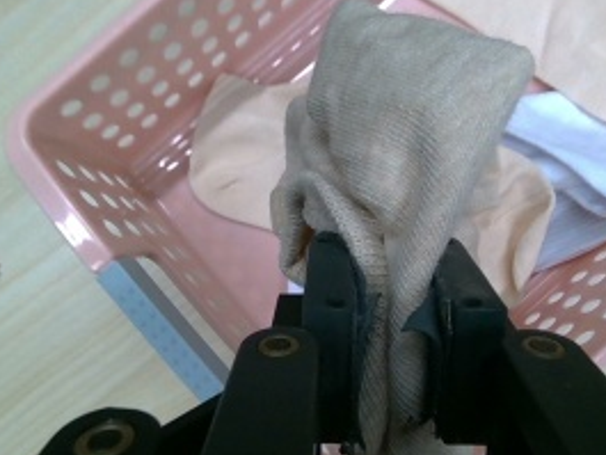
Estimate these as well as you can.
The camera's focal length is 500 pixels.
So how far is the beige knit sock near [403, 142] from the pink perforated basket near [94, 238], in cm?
13.4 centimetres
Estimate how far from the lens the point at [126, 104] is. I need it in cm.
22.6 centimetres
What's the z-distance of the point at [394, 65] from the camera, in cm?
9.3 centimetres
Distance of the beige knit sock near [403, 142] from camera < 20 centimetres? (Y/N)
Y
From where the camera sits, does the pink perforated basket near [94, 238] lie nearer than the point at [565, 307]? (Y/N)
Y
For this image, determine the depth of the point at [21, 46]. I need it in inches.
11.2 inches
